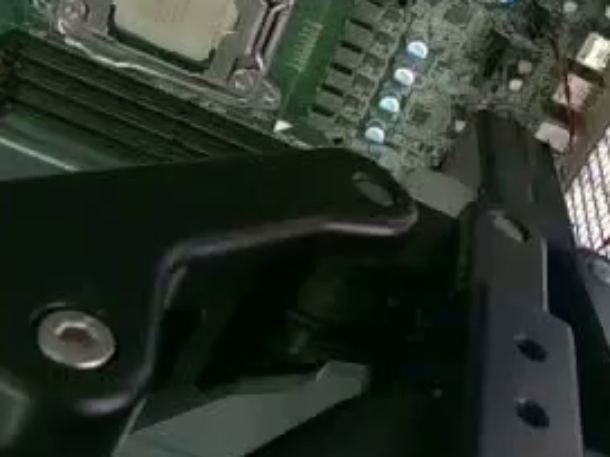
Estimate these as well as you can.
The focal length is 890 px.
Question: Depth of point (593, 292) from the viewer (millimetres)?
Answer: 116 millimetres.

Question: If I'm looking through this camera, how far away is point (478, 343) (millimetres)?
Answer: 90 millimetres.

Question: What is the distance between the camera and point (447, 379) (millimetres)?
Answer: 93 millimetres.

Question: Camera-to-point (202, 352) range (millimetres)?
Answer: 101 millimetres.

Question: In terms of distance to the camera, which is greater: point (216, 34) or point (512, 227)?
Answer: Point (216, 34).

Question: I want to know how far point (108, 162) is from the camera. Give it in millimetres.
Answer: 401 millimetres.

Question: Measure the straight-line distance from point (593, 292) to point (108, 162). Give it in millimetres.
Answer: 313 millimetres.

